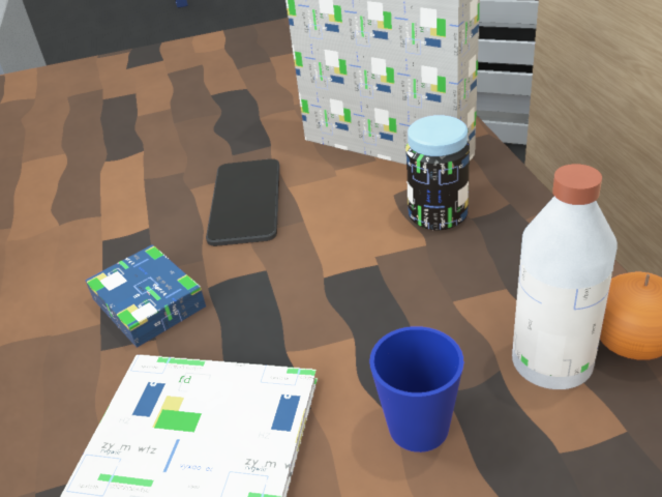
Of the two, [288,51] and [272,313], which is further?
[288,51]

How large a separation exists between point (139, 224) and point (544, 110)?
965 millimetres

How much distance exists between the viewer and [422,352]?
1.734ft

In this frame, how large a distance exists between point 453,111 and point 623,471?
0.405m

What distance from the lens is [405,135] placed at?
31.85 inches

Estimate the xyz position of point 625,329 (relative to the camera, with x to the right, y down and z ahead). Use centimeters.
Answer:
(22.4, 6.2, 54.0)

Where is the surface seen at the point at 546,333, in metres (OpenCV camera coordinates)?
(0.160, 0.063, 0.525)

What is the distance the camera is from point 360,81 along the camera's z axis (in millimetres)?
800

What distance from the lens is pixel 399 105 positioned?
789 mm

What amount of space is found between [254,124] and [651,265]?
73.4 cm

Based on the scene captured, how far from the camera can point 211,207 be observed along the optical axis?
792mm

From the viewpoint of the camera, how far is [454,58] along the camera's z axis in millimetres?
718

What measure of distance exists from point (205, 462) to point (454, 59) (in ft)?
1.499

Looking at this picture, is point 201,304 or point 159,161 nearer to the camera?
point 201,304

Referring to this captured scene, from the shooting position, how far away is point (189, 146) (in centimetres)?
92.2

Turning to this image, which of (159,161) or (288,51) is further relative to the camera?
(288,51)

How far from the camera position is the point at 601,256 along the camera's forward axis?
0.481m

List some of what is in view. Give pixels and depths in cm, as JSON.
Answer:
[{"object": "jar", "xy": [438, 172], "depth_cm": 68.0}, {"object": "bottle", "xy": [564, 283], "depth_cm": 49.0}, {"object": "cup", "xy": [417, 372], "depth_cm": 53.9}, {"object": "box", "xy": [146, 294], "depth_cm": 65.5}]
